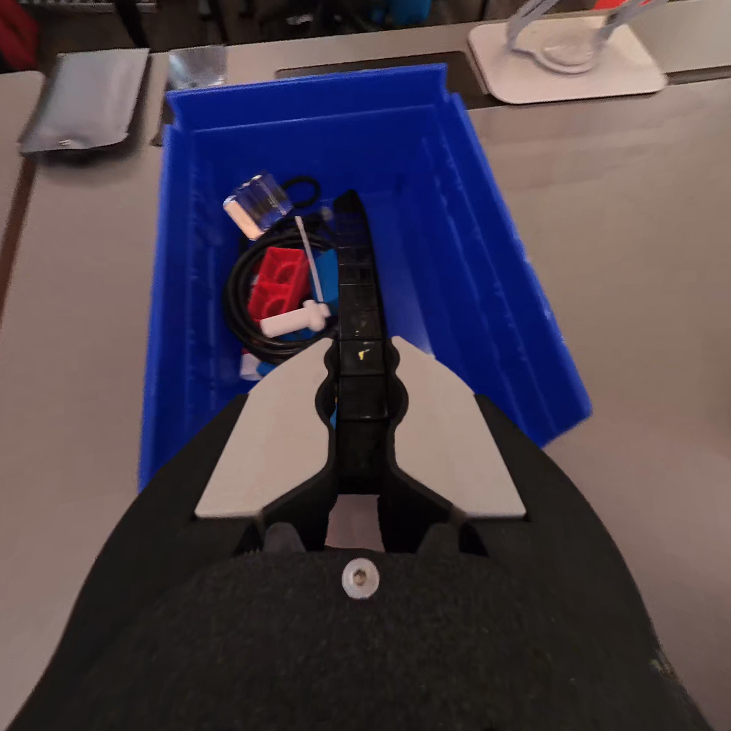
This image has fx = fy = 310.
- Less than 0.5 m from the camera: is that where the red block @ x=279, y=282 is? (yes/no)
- Yes
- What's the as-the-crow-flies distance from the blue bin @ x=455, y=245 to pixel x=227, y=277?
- 0.183 m
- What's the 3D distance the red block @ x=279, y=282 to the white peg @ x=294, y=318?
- 0.056 m
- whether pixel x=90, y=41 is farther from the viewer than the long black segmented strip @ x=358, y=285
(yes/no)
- Yes
